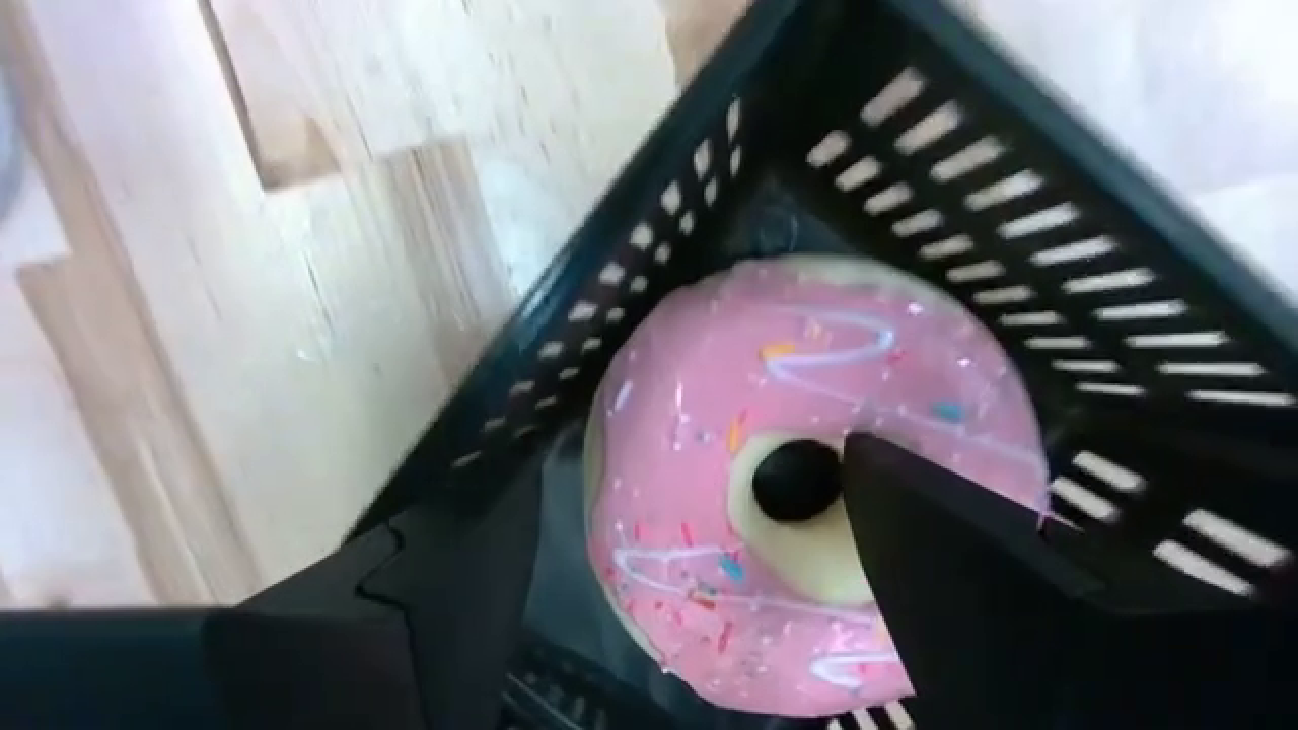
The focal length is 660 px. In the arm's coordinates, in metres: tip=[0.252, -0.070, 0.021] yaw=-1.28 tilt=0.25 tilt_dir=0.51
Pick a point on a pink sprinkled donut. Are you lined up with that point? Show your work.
Pink sprinkled donut: pixel (708, 396)
Going straight down, the gripper lands at: (709, 471)
Offset right in the picture ≈ 0.000 m
Offset up in the picture ≈ 0.013 m
Picture right, in the arm's axes = (cos(yaw), sin(yaw)) = (cos(-1.28), sin(-1.28)) = (0.287, -0.958)
Picture up, in the arm's axes = (-sin(yaw), cos(yaw)) = (0.958, 0.287)
Move = offset right × picture right + offset up × picture up = 0.000 × (0.287, -0.958) + 0.013 × (0.958, 0.287) = (0.012, 0.004) m
Goal = tip + move = (0.252, -0.070) + (0.012, 0.004) = (0.264, -0.066) m
Length of the move = √(0.012² + 0.004²) = 0.013 m
Lined up (within 0.02 m)? 0.013 < 0.02, so yes
